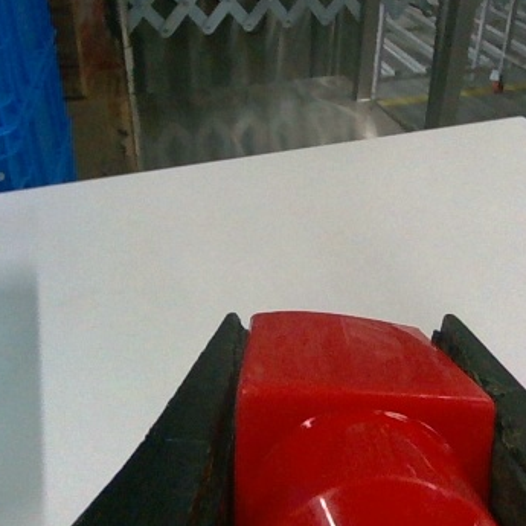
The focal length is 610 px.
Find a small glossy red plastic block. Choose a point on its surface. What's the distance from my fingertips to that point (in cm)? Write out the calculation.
Where the fingertips would meet: at (334, 339), depth ≈ 10.1 cm
Small glossy red plastic block: at (366, 432), depth ≈ 7.1 cm
Forward = object depth − fingertip depth = 7.1 − 10.1 = -3.0 cm
Right of the fingertips ≈ 0.1 cm
Down from the fingertips ≈ 0.4 cm
Total distance = √(forward² + right² + down²) = √((-3.0)² + 0.1² + 0.4²) = 3.0 cm
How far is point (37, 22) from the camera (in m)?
0.84
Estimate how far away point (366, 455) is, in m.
0.07
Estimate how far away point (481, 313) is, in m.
0.51
